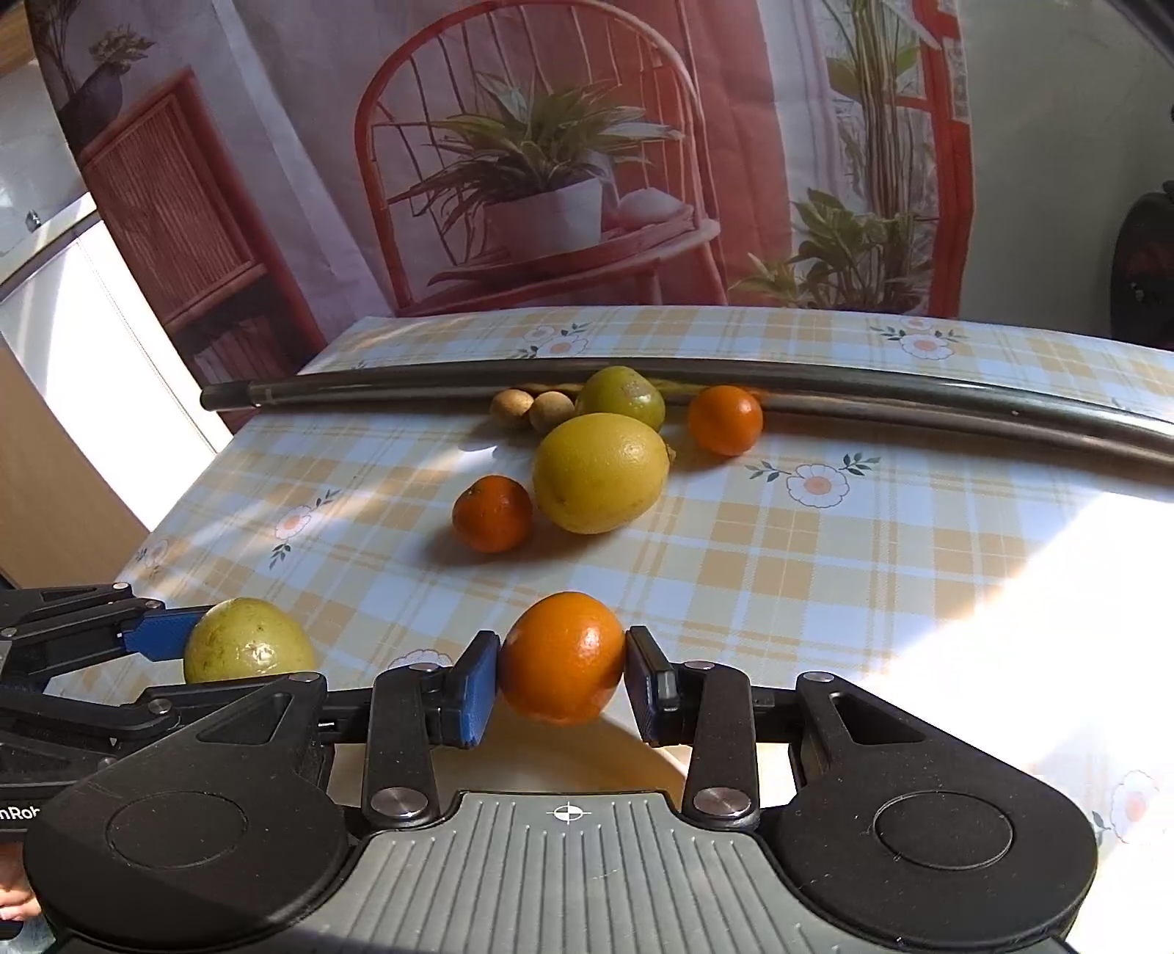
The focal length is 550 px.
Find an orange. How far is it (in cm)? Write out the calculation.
Location: (563, 657)
Edges: (549, 723), (577, 592)
Size in pixels = √((577 − 549)² + (723 − 592)²) = 134 px
Actual size ≈ 3.4 cm
Distance from the camera = focal length × actual size ÷ size in pixels = 550 × 3.4 ÷ 134 = 14.0 cm
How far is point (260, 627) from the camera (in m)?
0.154
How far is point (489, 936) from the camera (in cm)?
3.7
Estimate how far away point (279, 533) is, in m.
0.338
